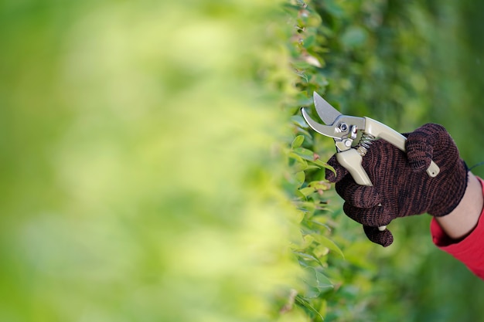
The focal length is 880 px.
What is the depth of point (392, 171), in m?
1.159
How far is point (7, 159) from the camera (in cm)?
65.0
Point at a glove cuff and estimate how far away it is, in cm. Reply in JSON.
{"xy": [451, 190], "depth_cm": 123.1}
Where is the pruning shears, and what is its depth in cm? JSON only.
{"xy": [350, 135], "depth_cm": 109.1}
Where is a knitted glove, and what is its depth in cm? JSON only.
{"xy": [403, 181], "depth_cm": 117.5}
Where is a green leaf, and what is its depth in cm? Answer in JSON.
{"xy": [328, 244], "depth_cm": 119.2}
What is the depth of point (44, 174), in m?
0.657
